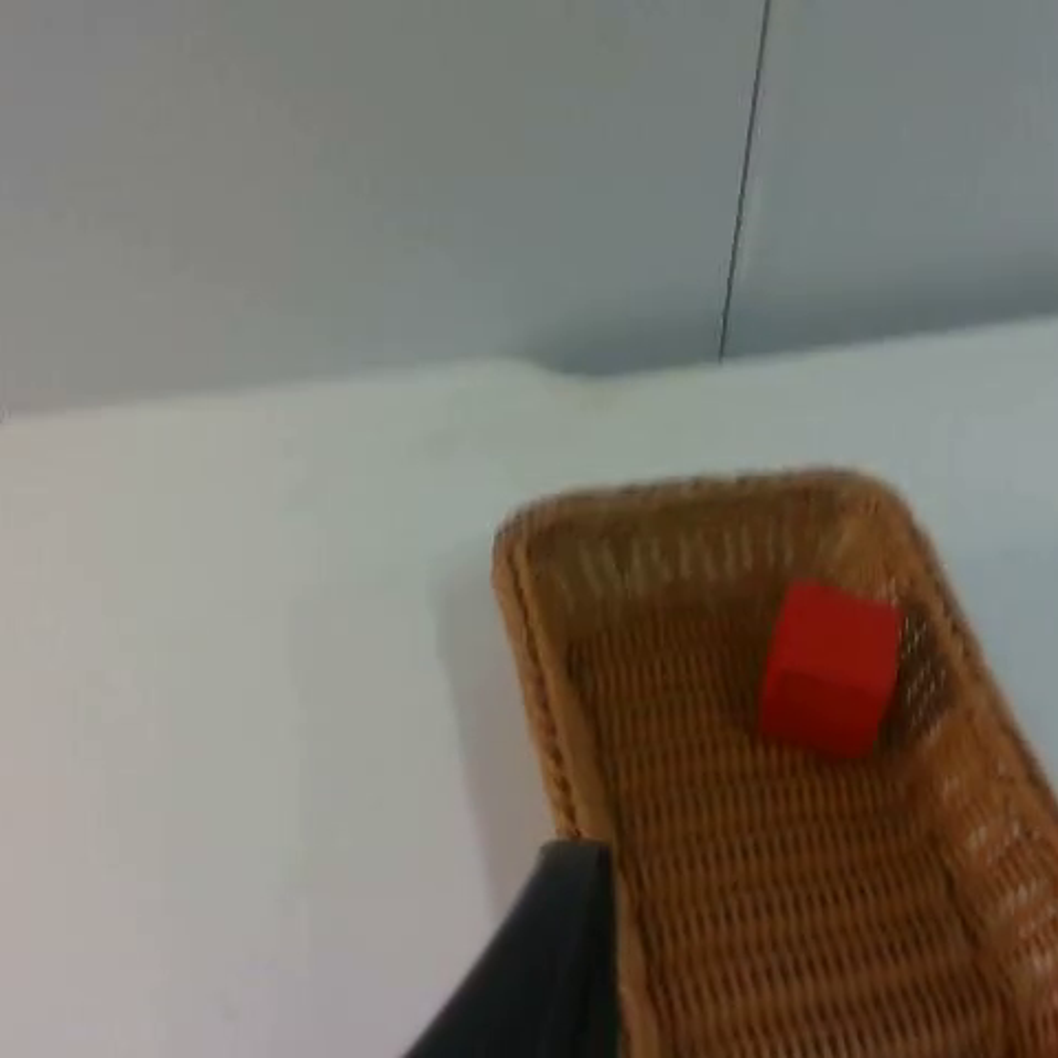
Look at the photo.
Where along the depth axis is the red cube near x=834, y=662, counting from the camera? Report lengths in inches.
21in
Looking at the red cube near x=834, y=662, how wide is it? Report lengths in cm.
5cm
